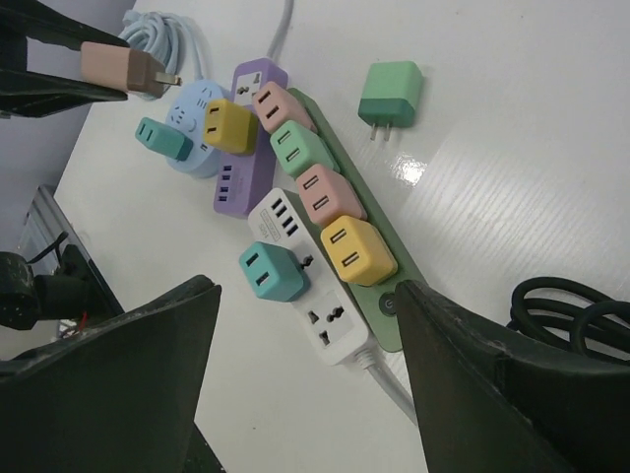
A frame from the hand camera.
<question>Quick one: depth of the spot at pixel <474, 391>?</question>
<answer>Depth: 0.077 meters.</answer>
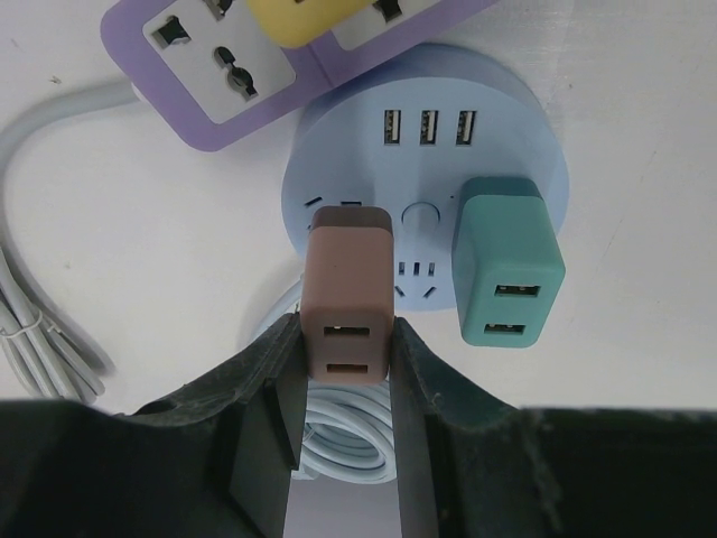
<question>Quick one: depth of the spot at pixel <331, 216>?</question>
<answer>Depth: 0.140 meters.</answer>
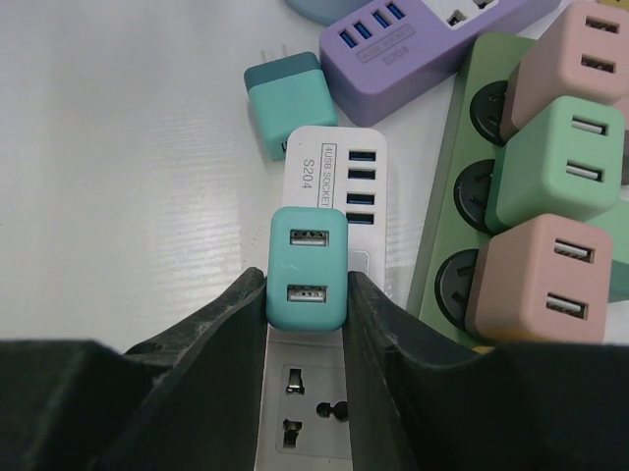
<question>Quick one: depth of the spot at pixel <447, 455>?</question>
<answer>Depth: 0.050 meters.</answer>
